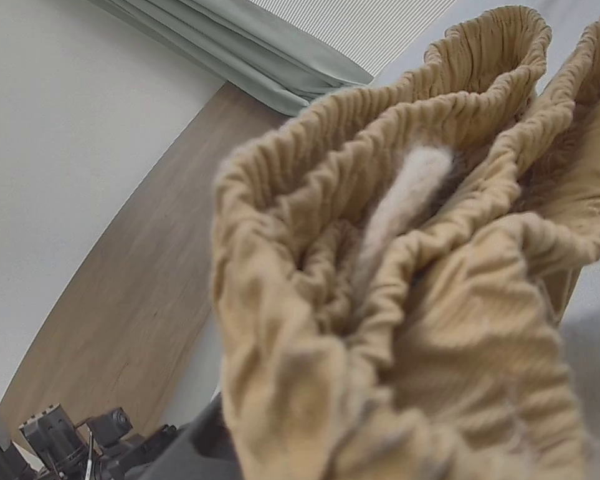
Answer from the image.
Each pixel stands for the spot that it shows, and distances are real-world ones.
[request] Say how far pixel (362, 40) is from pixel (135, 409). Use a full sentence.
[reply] The Euclidean distance from pixel (362, 40) to pixel (135, 409) measures 141.2 centimeters.
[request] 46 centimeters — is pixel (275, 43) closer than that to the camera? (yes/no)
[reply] No
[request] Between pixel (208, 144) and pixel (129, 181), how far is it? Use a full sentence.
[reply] distance from pixel (129, 181) to pixel (208, 144) is roughly 30.8 centimeters
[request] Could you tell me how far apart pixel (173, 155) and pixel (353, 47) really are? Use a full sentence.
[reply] From pixel (173, 155) to pixel (353, 47) it is 79.5 centimeters.
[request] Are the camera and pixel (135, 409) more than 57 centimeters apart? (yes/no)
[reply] Yes
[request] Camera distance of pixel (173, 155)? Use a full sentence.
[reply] Pixel (173, 155) has a depth from the camera of 105.4 centimeters.
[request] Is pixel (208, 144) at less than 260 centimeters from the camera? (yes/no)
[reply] Yes
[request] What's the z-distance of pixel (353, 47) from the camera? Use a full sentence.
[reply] The camera sees pixel (353, 47) at a depth of 109.5 centimeters.
